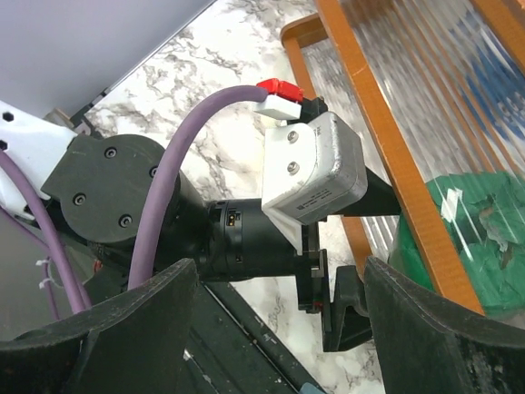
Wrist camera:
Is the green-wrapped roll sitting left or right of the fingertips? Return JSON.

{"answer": "right"}

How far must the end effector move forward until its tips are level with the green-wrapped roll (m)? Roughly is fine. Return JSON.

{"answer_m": 0.07}

